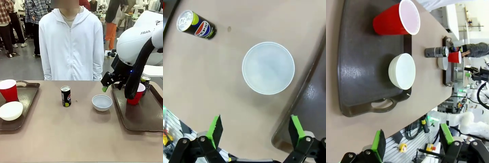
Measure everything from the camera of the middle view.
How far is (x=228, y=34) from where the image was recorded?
322mm

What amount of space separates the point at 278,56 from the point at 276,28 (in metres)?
0.075

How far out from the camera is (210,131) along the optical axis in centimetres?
10.5

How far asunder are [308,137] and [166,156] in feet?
3.071

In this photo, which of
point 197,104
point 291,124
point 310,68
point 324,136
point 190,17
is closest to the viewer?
point 291,124

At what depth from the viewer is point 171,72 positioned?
1.297 feet

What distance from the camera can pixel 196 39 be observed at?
1.155 ft

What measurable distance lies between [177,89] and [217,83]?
0.169 m

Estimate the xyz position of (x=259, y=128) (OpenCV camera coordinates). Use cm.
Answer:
(4.0, 13.0, 32.3)

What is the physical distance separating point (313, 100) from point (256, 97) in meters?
0.149

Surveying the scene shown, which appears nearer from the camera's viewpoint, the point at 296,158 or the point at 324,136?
the point at 296,158

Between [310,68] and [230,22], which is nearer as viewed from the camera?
[310,68]

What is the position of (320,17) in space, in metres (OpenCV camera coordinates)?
(0.195, -0.171, 0.246)

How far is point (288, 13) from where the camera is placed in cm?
27.0

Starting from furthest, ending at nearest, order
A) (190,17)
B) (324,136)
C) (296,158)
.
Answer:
(324,136) → (190,17) → (296,158)

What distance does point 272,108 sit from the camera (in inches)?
12.11

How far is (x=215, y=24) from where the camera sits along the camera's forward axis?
1.078ft

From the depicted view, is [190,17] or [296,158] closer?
[296,158]

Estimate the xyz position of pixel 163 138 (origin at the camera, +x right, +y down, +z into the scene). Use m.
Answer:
(-0.500, 0.344, 0.580)

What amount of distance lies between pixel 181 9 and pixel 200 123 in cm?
41.6

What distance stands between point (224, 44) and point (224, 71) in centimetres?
7.4

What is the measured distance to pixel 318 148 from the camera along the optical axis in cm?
7.8

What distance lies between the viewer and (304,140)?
0.084 metres
